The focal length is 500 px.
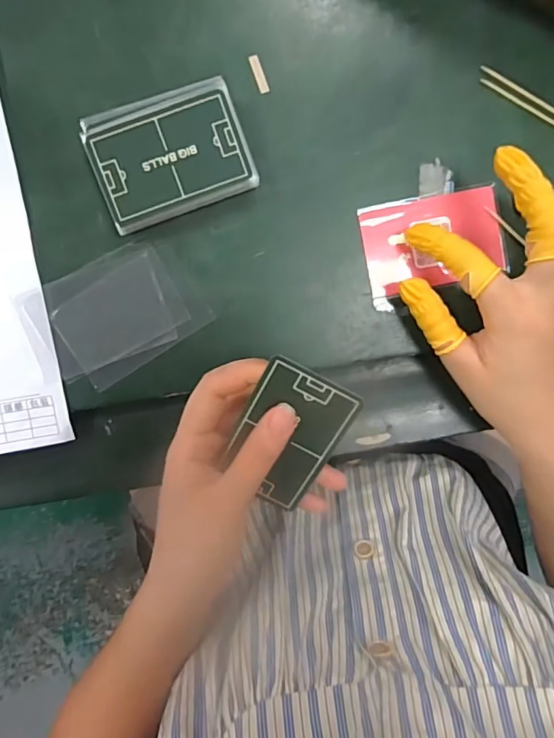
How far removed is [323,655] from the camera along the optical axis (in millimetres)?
270

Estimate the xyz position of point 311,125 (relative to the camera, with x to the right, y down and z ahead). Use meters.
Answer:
(0.021, -0.149, 0.308)

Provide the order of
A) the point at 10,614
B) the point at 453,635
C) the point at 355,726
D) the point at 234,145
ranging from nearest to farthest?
the point at 355,726 → the point at 453,635 → the point at 234,145 → the point at 10,614

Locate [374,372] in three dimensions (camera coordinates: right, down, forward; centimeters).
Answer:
(6.6, 0.2, 33.9)

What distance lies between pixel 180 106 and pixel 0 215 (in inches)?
4.97

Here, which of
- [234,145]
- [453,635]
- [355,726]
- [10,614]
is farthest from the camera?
[10,614]

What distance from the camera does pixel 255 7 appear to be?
302 mm

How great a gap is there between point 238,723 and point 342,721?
0.050m

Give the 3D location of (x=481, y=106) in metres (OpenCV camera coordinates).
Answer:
(0.126, -0.162, 0.311)

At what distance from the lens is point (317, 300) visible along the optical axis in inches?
12.70

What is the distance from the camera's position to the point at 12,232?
30.6 centimetres

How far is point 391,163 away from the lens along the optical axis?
31.4cm

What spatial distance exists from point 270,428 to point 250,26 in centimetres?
24.1

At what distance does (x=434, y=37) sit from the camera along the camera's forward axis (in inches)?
12.12

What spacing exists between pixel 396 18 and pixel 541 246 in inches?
6.64

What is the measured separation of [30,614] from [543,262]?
1.264 m

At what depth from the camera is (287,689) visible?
0.252 m

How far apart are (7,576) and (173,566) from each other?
107.4 cm

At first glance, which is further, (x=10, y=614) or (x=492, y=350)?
(x=10, y=614)

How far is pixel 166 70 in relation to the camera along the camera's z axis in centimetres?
30.3

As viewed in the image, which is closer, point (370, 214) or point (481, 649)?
point (481, 649)

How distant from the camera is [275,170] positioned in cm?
30.9
